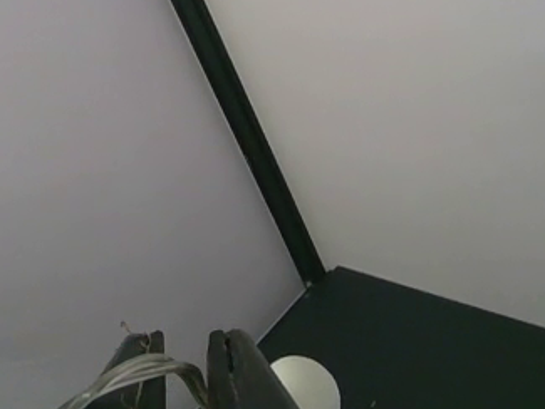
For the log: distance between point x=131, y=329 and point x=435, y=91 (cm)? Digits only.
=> 47.8
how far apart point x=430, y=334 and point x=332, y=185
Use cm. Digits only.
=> 22.0
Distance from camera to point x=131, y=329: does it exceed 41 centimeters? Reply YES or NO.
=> YES
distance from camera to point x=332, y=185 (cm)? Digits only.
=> 90.9
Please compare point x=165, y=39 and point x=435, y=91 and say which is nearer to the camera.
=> point x=435, y=91
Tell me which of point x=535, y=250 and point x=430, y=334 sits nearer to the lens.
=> point x=535, y=250
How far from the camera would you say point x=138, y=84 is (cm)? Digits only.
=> 81.0
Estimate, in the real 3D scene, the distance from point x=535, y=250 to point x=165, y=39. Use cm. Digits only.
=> 49.4
